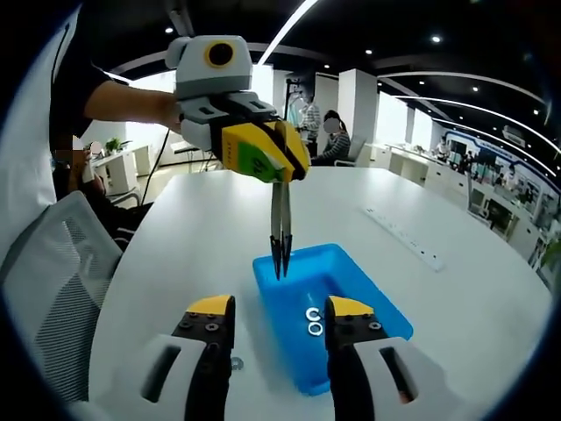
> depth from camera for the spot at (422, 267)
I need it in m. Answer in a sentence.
The distance from the camera to the spot at (422, 267) is 0.266 m.
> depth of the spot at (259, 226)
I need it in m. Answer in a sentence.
The distance between the lens and the spot at (259, 226) is 0.381 m.
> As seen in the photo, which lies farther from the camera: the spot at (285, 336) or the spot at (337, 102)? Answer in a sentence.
For the spot at (285, 336) versus the spot at (337, 102), the deeper object is the spot at (337, 102).
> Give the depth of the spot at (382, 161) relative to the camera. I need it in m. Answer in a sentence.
The camera is separated from the spot at (382, 161) by 2.802 m.
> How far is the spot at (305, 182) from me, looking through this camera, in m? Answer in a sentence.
The spot at (305, 182) is at a depth of 0.652 m.
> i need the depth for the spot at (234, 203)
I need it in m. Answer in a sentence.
The range from the camera to the spot at (234, 203) is 0.473 m.
